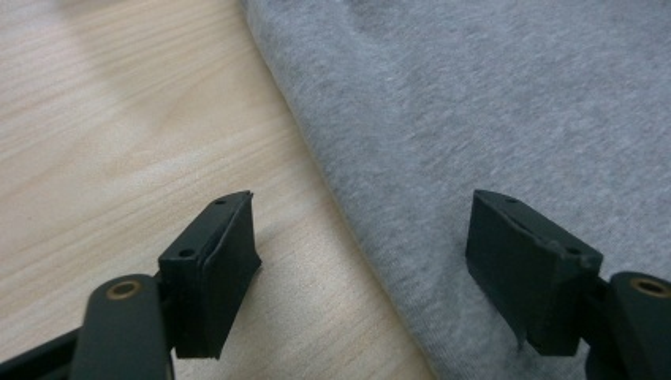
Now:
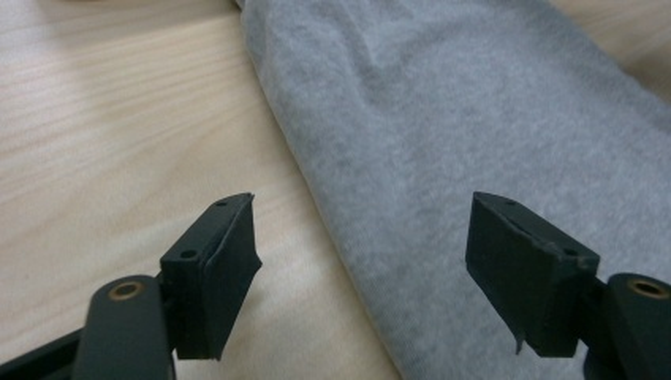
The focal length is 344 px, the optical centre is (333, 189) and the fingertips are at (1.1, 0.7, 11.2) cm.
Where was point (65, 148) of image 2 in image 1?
[65, 105]
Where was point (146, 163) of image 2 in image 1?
[140, 113]
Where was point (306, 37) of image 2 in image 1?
out of view
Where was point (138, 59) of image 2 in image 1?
[134, 20]
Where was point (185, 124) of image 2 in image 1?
[178, 75]
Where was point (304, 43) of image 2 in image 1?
out of view
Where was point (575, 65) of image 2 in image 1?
out of view
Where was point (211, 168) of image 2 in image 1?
[202, 113]
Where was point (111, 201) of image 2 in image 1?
[106, 150]
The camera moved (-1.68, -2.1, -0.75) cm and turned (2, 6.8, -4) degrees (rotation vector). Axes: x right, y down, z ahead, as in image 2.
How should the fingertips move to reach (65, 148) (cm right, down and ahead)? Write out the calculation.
Same point in image 1: (65, 105)
Lens distortion: small
Corrected for the turn = (65, 105) rotated by (-2, -6.8, 4) degrees = (3, 88)
Parallax in x = 3 - 65 = -62 px
Pixels from centre = 3 - 333 = -330 px
Depth = (focal length * move right - pixels from centre * move ahead) / parallax = (344 * (-1.68) - (-330) * (-0.75)) / (-62) = (-577.92 - 247.5) / (-62) = -825.42 / (-62) = 13.3 cm
Right of the camera = (x - centre x) * depth / focal length = (65 - 333) * 13.3 / 344 = -10.4 cm
Down from the camera = (y - centre y) * depth / focal length = (148 - 189) * 13.3 / 344 = -1.6 cm
From the fingertips = (right, down, depth) - fingertips = (-10.4, -1.6, 13.3) - (1.1, 0.7, 11.2) = (-11.5, -2.3, 2.1) cm
Between the fingers? no
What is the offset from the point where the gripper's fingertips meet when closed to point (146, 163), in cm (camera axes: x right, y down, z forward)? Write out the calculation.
Same point in image 1: (140, 113)
Lens distortion: small
Corrected for the turn = (140, 113) rotated by (-2, -6.8, 4) degrees = (90, 104)
Parallax in y = 104 - 163 = -59 px
Pixels from centre = 104 - 189 = -85 px
Depth = (focal length * move down - pixels from centre * move ahead) / parallax = (344 * (-2.1) - (-85) * (-0.75)) / (-59) = (-722.4 - 63.75) / (-59) = -786.15 / (-59) = 13.3 cm
Right of the camera = (x - centre x) * depth / focal length = (146 - 333) * 13.3 / 344 = -7.2 cm
Down from the camera = (y - centre y) * depth / focal length = (163 - 189) * 13.3 / 344 = -1.0 cm
From the fingertips = (right, down, depth) - fingertips = (-7.2, -1.0, 13.3) - (1.1, 0.7, 11.2) = (-8.3, -1.7, 2.1) cm
Between the fingers? no
